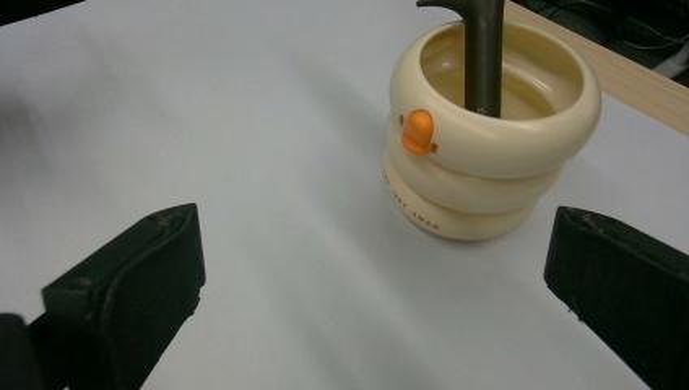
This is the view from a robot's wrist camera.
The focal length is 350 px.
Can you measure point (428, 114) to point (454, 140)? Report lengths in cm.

1.7 cm

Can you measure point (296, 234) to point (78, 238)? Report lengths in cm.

15.0 cm

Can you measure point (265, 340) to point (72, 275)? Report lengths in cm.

15.9 cm

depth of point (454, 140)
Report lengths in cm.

15.7 cm

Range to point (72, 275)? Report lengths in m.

0.056 m

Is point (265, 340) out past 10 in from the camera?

no

